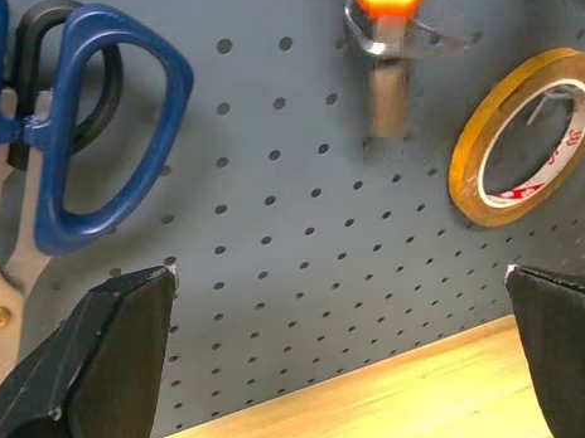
[request] In this picture, how far from the camera is the spot at x=220, y=107 in cm?
[reply] 19.5
[request] What's the spatial distance between the metal hook at pixel x=380, y=47 and the spot at x=221, y=262 in cm?
[reply] 12.6
[request] Tell me by how much the spot at x=221, y=262 is farther from the camera than the metal hook at pixel x=380, y=47. In cm, please.
[reply] 6.7
[request] Between the spot at x=372, y=76 and the spot at x=238, y=9, what's closest to the camera?
[reply] spot at x=238, y=9
[request] Estimate how far from the lens the spot at x=467, y=112 is. In cm, please.
[reply] 25.0
[request] Work out which of the spot at x=5, y=310 and the spot at x=315, y=239 is closer to the camera.
[reply] spot at x=5, y=310
